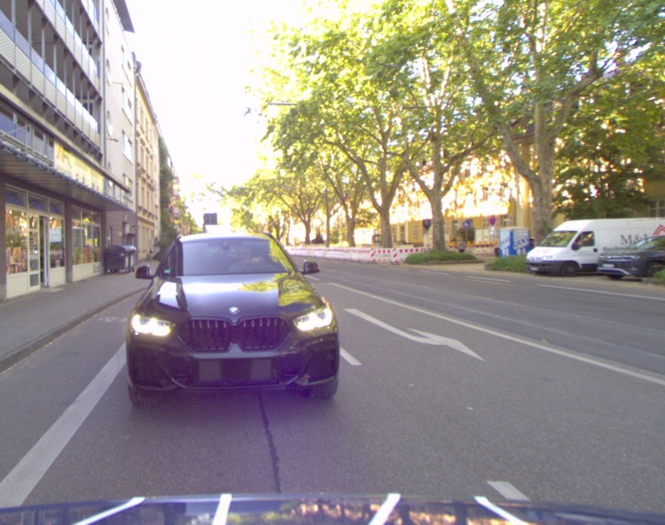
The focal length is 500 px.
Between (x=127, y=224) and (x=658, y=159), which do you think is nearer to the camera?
(x=127, y=224)

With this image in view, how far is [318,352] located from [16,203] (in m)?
11.9

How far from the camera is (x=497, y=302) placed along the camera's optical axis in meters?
13.8

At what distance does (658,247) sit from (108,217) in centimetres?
2310

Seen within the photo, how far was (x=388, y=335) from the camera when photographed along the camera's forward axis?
9.14m

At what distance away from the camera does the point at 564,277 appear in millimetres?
23541

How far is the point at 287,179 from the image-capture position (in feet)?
218

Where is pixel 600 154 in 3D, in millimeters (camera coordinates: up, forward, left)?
(6859, 35487, -16002)

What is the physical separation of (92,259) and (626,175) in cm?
3122

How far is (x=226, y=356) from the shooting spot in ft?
13.0

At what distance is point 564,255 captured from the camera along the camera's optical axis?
74.3 feet

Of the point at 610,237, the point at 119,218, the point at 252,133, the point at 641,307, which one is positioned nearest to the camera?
the point at 641,307

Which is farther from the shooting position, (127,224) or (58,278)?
(127,224)

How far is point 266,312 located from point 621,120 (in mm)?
34296

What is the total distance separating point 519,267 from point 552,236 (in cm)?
211

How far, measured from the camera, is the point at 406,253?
132 ft

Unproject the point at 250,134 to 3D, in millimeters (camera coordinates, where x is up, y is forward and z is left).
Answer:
(19945, 75848, 13668)

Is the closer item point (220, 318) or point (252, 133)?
point (220, 318)

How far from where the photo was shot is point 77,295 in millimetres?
13566

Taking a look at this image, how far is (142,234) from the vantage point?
37.1 m

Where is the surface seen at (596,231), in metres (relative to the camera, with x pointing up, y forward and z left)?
(1.28, 22.91, -10.11)

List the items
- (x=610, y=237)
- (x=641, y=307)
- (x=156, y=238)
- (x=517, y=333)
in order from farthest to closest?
(x=156, y=238), (x=610, y=237), (x=641, y=307), (x=517, y=333)

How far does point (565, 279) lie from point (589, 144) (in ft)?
61.0
